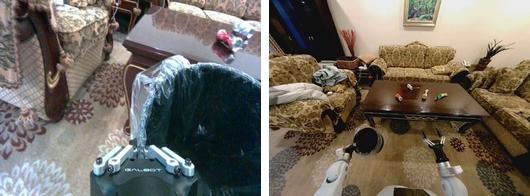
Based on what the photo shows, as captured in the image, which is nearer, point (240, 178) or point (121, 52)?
point (240, 178)

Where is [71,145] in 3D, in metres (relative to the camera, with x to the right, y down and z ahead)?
(-0.386, 0.222, 0.845)

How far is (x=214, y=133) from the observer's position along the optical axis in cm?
24.5

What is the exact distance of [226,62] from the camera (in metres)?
0.597

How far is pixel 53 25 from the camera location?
68.1cm

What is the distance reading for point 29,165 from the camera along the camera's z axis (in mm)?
730

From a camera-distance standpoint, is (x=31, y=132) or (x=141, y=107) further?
(x=31, y=132)

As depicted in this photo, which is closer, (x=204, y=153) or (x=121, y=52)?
(x=204, y=153)

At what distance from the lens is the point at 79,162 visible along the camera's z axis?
0.781 meters

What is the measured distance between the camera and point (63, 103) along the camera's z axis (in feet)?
3.005

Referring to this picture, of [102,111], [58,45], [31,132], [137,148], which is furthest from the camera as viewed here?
[102,111]

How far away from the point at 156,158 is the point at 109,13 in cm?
132.6

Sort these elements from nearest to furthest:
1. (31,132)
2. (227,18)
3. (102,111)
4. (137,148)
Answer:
1. (137,148)
2. (31,132)
3. (102,111)
4. (227,18)

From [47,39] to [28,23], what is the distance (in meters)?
0.099

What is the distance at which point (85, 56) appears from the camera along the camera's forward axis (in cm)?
109.0

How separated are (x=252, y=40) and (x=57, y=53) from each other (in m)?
1.240

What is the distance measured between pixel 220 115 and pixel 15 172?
3.094 feet

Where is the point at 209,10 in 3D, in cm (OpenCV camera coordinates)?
(110.9, -94.3, 188.1)

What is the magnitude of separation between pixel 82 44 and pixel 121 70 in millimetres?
592

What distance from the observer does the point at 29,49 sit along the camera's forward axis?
67.2cm

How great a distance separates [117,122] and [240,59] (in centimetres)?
78.7

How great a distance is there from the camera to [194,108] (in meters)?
0.235

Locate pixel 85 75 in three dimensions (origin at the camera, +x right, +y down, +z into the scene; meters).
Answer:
(-0.405, -0.148, 1.155)
